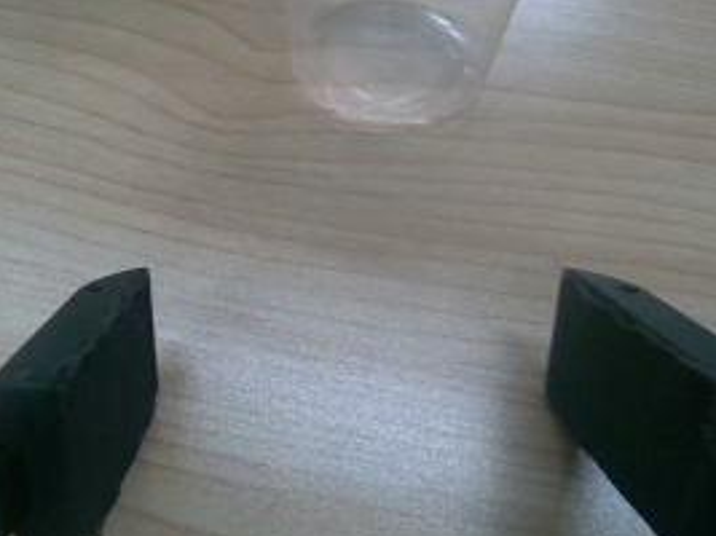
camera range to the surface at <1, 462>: 2.3 in
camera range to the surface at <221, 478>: 3.8 in
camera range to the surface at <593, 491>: 4.0 in
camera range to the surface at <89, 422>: 2.6 in
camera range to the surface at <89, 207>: 4.8 in
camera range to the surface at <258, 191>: 5.0 in
